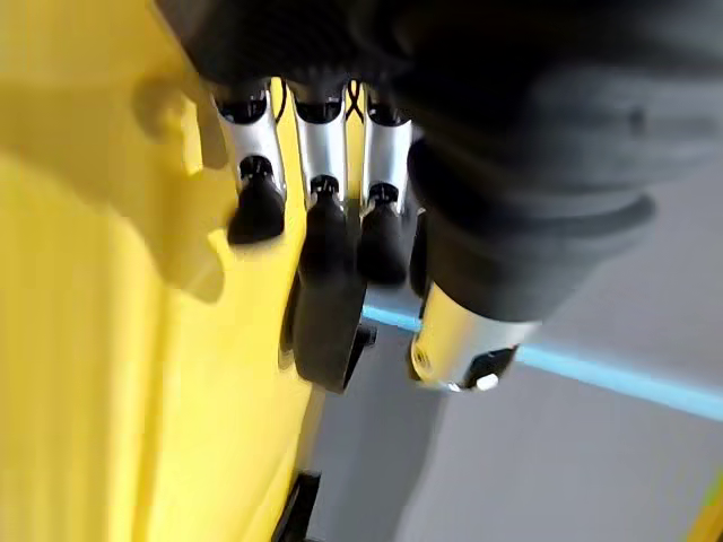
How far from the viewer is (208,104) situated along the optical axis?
0.133 meters

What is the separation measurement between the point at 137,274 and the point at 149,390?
5.8 cm

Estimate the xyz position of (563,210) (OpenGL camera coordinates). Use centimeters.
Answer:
(3.4, 1.3, -6.1)

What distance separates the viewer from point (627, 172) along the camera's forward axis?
56 mm

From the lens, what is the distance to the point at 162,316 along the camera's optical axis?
149 mm

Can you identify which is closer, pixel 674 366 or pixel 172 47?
pixel 172 47

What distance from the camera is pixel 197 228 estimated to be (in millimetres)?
148

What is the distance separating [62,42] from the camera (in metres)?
0.098

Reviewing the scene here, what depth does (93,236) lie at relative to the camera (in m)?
0.121

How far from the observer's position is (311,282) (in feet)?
0.424

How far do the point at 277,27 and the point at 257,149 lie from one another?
48 mm

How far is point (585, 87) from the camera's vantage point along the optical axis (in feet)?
0.161

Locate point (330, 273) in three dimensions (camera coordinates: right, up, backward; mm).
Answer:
(-15, 3, -126)

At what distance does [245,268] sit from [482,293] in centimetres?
15.5

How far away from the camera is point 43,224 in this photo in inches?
4.45

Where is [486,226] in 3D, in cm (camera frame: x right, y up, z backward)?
(2.2, 1.0, -6.4)

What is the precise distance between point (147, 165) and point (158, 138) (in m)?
0.011

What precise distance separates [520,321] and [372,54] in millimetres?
63

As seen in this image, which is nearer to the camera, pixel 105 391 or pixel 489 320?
pixel 489 320

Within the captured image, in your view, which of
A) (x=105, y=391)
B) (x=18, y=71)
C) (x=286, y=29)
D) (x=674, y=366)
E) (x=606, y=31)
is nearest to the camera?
(x=606, y=31)

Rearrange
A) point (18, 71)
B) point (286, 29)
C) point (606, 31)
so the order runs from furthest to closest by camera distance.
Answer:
point (18, 71), point (286, 29), point (606, 31)

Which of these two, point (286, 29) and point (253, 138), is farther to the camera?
point (253, 138)
